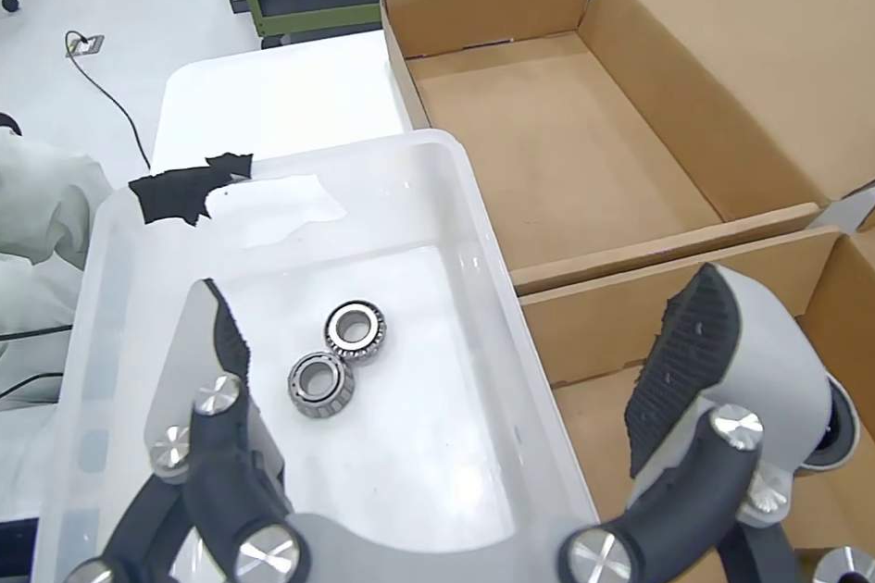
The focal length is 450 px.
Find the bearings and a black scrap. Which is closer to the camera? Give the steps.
Bearings: at (321, 383), depth ≈ 26.3 cm
Black scrap: at (185, 190), depth ≈ 23.8 cm
Comparison: 23.8 < 26.3
Closer: black scrap
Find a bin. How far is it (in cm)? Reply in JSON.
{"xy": [485, 231], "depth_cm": 21.3}
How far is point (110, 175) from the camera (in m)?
1.157
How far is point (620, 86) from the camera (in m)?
0.403
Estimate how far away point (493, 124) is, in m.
0.383
